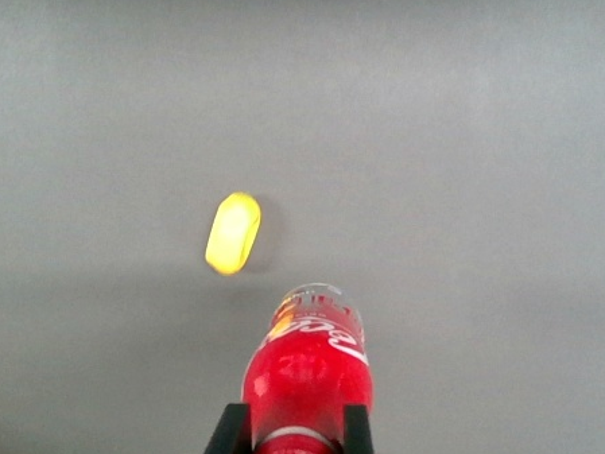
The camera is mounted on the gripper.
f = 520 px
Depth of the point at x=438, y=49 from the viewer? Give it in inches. 20.2 inches.
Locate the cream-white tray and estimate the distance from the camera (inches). I'd need a view that shows the cream-white tray, and this one doesn't.
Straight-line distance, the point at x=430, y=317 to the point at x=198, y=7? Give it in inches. 15.6 inches.
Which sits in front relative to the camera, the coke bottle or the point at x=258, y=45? The coke bottle.
